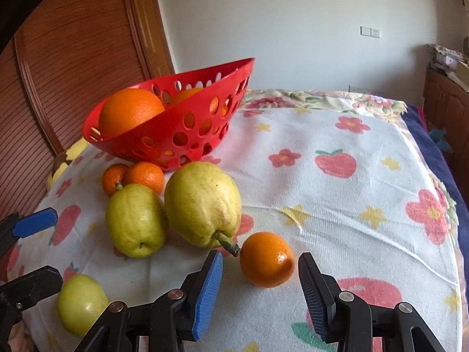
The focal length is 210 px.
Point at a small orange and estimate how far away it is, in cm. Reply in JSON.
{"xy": [267, 259], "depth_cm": 11.8}
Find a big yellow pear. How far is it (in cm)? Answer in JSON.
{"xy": [203, 204], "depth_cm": 13.0}
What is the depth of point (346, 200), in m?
0.181
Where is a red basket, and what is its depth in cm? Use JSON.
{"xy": [184, 128], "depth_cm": 17.1}
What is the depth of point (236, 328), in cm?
11.9
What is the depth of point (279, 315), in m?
0.123
